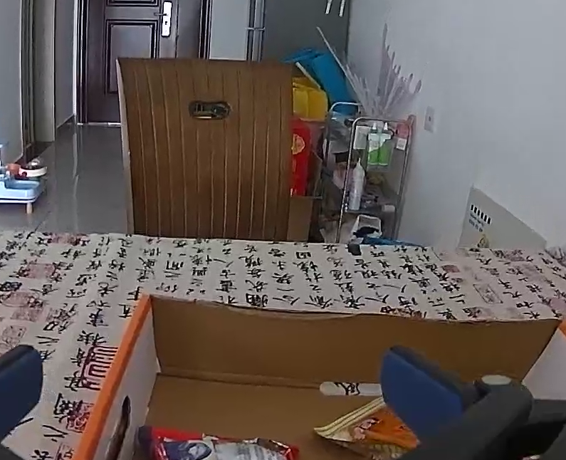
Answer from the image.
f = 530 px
What depth does the camera see the point at <43, 222> at? (in metres)
2.39 m.

How far does the point at <185, 421> lie from the point of view of this shot? (in metres)
0.34 m.

depth from camera for the point at <90, 172>
(in metres)
3.13 m.

Less than 0.9 m between the lens and the point at <385, 325>? Answer yes or no.
Yes.

Estimate, in the real 3D scene, the distance from the point at <215, 40> to the point at <456, 139>. (in metres)
3.18 m.

distance from camera to the point at <287, 190>? (in metres)
1.19 m.

does the point at <215, 40> sit further than 2.7 m away from the lens
Answer yes or no.
Yes.

